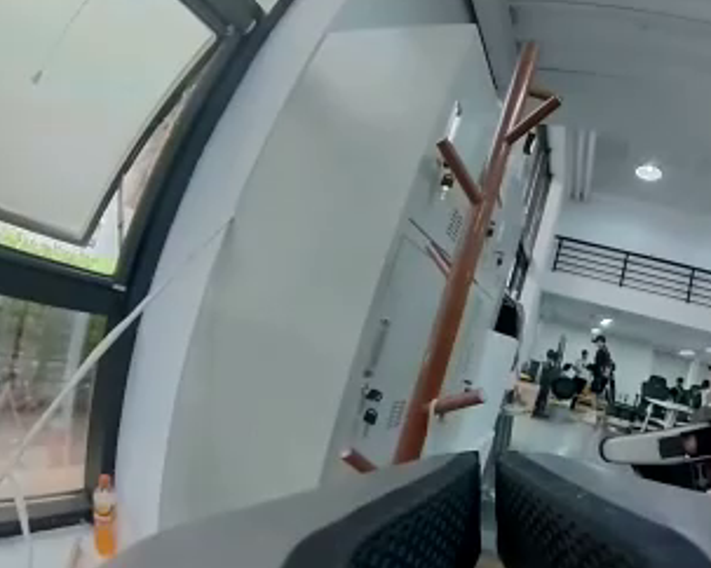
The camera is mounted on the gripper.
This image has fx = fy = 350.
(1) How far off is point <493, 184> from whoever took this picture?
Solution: 0.460 m
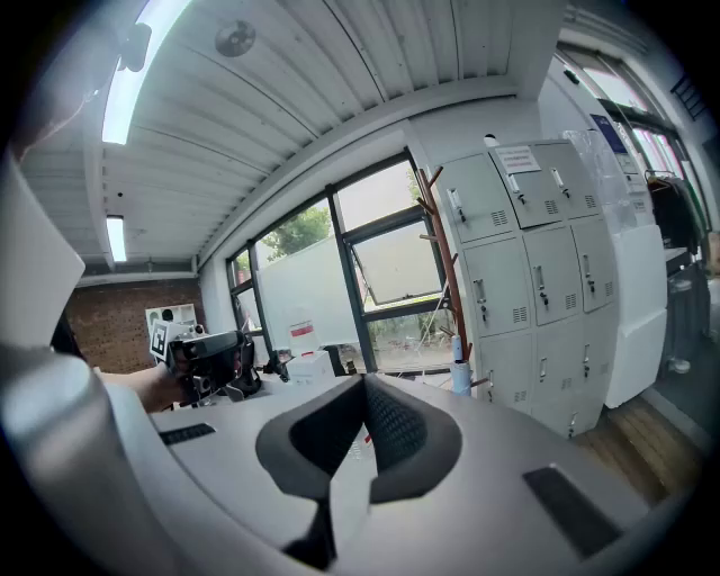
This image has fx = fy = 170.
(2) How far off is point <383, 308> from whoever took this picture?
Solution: 1.760 m
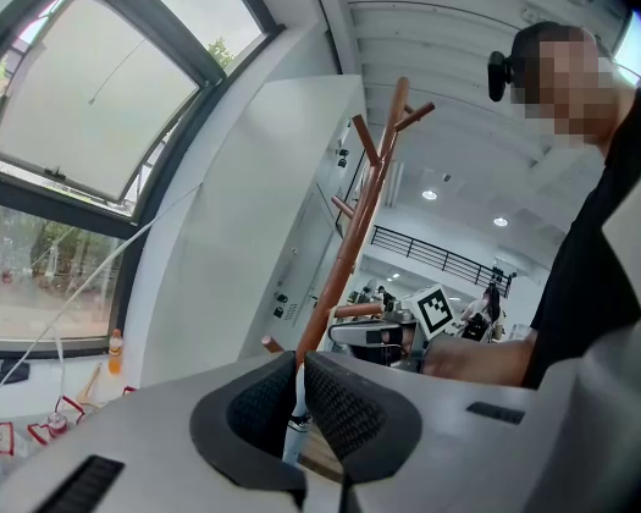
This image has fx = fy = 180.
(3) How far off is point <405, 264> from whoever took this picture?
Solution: 5.058 m
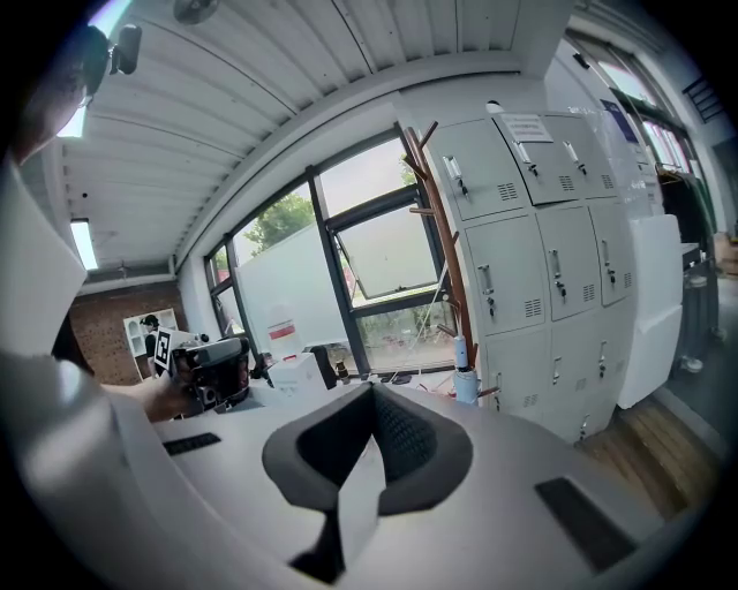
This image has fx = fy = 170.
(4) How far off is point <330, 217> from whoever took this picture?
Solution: 1.662 m
